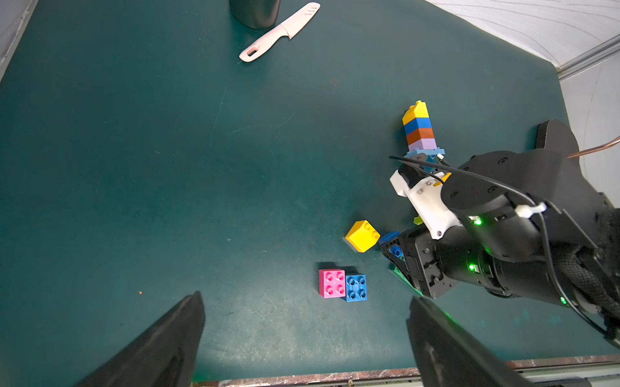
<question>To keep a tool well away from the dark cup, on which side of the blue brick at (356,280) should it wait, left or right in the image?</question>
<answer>Right.</answer>
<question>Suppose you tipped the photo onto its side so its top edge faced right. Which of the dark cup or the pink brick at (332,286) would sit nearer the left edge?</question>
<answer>The pink brick.</answer>
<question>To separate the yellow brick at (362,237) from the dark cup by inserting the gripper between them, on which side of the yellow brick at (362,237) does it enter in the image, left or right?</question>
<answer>Left.</answer>
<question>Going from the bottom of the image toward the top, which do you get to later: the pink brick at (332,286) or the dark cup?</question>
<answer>The dark cup.</answer>
